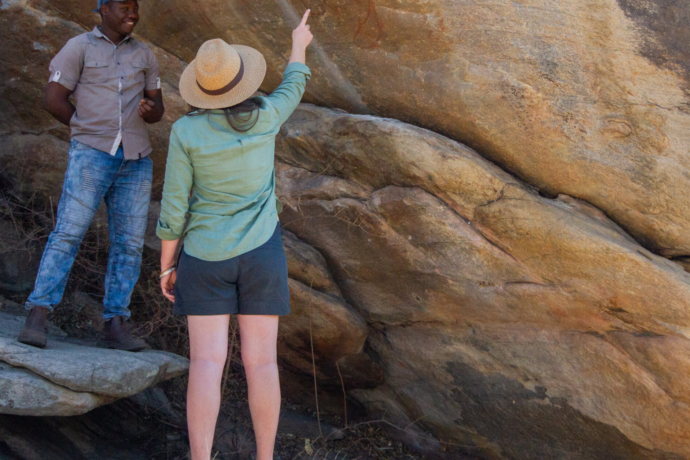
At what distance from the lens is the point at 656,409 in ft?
9.73

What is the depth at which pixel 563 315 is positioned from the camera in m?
3.15

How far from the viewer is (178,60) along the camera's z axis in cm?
381

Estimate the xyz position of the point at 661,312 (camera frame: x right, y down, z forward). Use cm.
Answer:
(145, 38, 292)

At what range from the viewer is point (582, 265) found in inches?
119

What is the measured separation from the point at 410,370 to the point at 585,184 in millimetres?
1394

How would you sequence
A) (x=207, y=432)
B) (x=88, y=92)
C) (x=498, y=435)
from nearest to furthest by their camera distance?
1. (x=207, y=432)
2. (x=88, y=92)
3. (x=498, y=435)

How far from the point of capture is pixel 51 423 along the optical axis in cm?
316

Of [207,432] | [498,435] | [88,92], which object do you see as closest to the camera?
[207,432]

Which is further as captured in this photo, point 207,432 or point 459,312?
point 459,312

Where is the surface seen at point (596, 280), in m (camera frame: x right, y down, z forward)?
(1.18, 0.24, 3.02)

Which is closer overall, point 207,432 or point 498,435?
point 207,432

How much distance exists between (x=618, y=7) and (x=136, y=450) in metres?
3.19

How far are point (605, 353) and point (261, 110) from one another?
1987 mm

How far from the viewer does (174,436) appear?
11.5ft

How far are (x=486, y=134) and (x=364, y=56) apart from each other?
774 millimetres

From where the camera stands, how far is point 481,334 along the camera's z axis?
3.38m

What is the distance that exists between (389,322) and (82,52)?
203cm

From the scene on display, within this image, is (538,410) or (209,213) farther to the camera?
(538,410)

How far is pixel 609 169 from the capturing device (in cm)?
310

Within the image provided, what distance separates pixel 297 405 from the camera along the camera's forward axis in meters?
4.00

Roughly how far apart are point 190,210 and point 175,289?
28cm

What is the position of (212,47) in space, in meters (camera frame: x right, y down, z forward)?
(-0.46, -0.64, 2.28)
